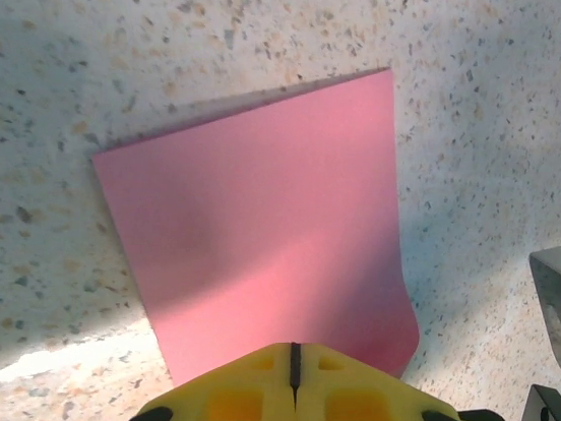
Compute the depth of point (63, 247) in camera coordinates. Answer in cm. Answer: 9.0 cm
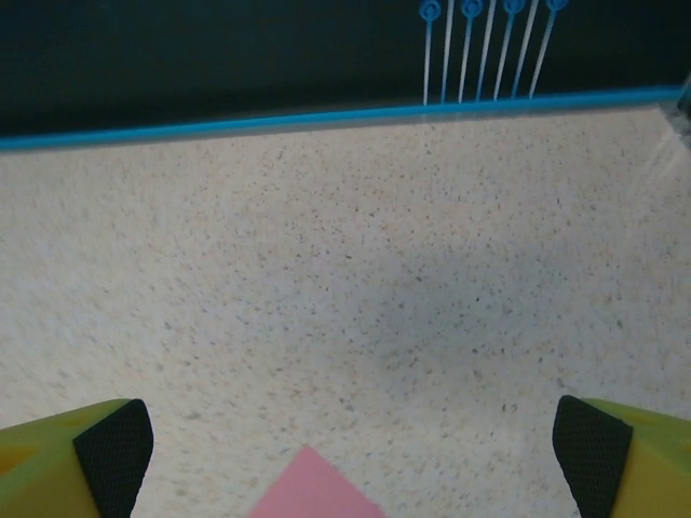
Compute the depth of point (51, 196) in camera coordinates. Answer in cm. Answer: 40.9 cm
